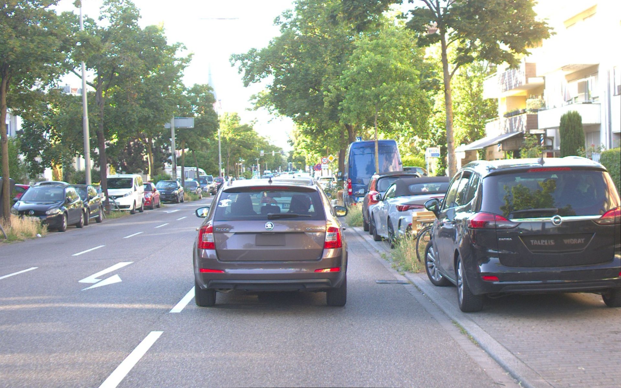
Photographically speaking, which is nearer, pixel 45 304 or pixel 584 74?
pixel 45 304

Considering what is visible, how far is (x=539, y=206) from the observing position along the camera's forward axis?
11.2m

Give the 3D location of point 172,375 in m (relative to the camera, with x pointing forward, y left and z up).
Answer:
(8.40, 1.03, -1.40)

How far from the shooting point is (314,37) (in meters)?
49.9

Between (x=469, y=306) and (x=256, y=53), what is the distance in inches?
1574

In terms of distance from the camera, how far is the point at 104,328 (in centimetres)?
1082

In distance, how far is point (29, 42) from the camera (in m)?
29.9

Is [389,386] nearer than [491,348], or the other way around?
[389,386]

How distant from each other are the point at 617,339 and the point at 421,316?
8.21 ft

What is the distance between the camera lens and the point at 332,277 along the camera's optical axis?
1149 cm

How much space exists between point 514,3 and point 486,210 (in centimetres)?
742

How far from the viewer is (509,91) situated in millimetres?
67092

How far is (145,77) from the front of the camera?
4603 cm

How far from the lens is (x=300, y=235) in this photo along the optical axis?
11.5 metres

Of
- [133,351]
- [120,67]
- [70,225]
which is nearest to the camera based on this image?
[133,351]

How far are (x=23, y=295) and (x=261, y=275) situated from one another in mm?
4387

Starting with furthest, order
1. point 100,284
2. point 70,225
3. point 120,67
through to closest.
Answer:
1. point 120,67
2. point 70,225
3. point 100,284

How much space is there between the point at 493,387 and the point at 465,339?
2.42m

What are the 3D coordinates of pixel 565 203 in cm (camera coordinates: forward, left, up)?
(1116, -258, -13)

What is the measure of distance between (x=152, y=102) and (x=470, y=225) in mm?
39346

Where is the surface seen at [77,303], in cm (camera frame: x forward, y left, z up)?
(1299, 271, -132)

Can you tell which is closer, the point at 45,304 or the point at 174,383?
the point at 174,383

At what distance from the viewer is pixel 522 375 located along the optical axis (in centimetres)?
841
